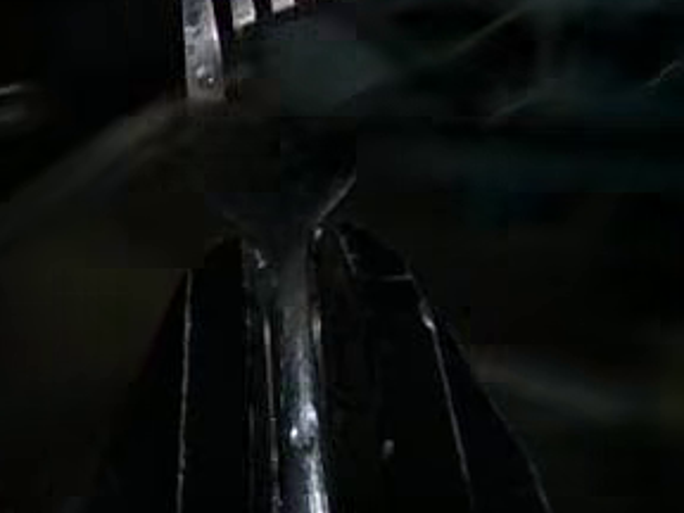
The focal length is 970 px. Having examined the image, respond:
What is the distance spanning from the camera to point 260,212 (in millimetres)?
102

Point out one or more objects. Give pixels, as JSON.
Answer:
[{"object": "fork", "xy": [262, 62]}]

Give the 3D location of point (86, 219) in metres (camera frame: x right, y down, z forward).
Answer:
(-0.154, -0.022, 0.568)

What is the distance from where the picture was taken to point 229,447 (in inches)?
2.99

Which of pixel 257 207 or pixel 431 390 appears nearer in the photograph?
pixel 431 390

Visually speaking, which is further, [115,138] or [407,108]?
[115,138]

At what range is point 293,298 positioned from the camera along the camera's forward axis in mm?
93

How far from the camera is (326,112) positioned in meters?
0.094

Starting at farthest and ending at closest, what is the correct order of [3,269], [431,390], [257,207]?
[3,269] → [257,207] → [431,390]

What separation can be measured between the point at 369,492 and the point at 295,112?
38 mm

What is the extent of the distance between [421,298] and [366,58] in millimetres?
23

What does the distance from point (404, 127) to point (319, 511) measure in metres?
0.036

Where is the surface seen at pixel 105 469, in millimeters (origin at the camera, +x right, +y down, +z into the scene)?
(-18, 16, 75)

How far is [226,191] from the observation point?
0.107m

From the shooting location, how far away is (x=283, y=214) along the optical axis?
0.100 m

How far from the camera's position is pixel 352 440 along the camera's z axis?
0.081 metres

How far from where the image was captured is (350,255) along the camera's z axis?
0.090m
